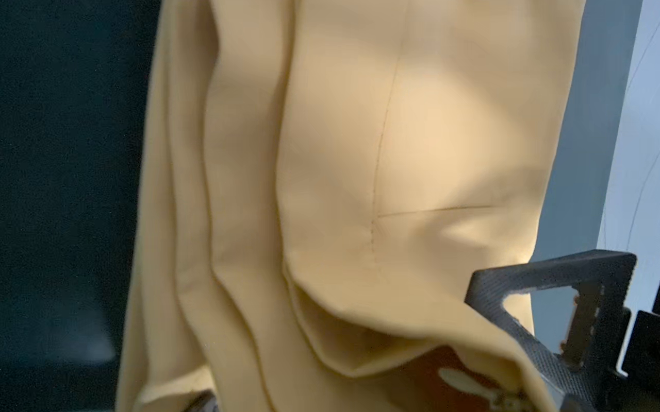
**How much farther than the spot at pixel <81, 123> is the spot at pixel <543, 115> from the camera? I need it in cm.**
9.1 cm farther.

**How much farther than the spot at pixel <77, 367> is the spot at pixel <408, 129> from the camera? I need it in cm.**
4.2 cm farther.

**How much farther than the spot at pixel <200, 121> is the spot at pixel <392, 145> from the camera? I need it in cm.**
3.4 cm farther.

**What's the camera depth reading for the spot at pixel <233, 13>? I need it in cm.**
8.9 cm or so.

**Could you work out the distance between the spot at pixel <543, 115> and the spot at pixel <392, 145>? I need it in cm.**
About 10.7 cm.

